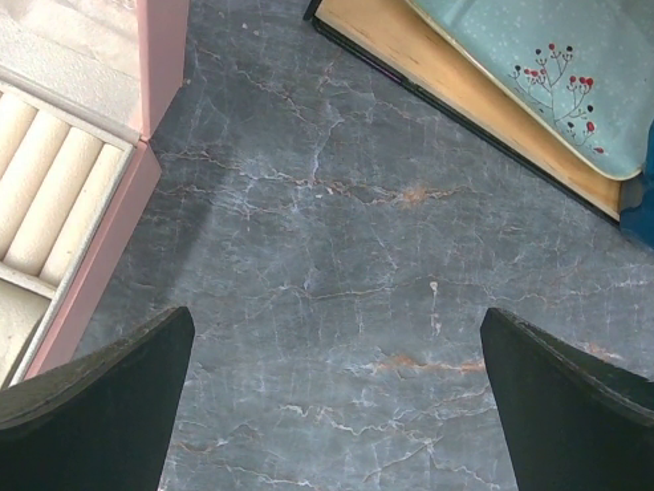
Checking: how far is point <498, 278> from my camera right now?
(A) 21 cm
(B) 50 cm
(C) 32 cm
C

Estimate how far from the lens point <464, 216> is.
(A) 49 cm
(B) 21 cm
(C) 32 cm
C

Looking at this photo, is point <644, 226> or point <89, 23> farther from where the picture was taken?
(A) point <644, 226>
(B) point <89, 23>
A

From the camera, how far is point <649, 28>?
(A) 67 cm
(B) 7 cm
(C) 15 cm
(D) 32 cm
D

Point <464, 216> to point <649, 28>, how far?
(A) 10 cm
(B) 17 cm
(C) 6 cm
B

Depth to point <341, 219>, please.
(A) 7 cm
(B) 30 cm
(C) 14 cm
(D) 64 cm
B

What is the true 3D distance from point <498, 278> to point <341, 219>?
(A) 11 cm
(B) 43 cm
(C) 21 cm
A

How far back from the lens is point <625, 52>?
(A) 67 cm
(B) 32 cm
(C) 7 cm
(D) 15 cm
B

